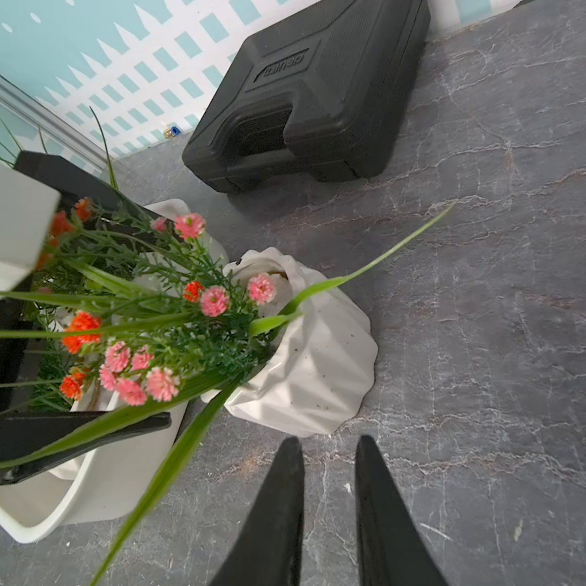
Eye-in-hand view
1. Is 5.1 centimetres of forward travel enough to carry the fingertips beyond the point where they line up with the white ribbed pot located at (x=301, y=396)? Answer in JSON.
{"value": false}
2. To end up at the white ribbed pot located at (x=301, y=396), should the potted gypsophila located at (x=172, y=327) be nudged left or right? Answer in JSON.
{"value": "right"}
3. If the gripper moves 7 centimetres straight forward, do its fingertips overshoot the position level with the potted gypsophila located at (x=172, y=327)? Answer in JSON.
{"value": true}
